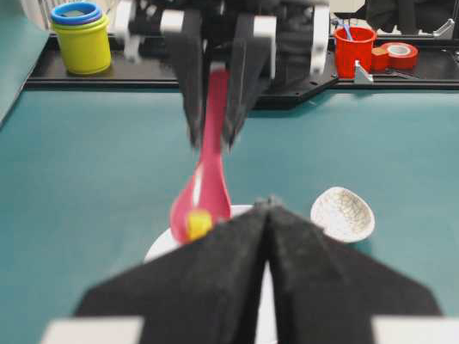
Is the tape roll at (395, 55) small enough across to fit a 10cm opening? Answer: yes
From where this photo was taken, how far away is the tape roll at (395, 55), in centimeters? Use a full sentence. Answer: Seen from the camera, the tape roll at (395, 55) lies at a depth of 83.4cm.
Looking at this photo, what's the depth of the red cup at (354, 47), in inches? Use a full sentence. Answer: The camera sees the red cup at (354, 47) at a depth of 31.1in.
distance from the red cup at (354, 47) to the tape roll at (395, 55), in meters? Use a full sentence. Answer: Measured point to point, the red cup at (354, 47) and the tape roll at (395, 55) are 0.082m apart.
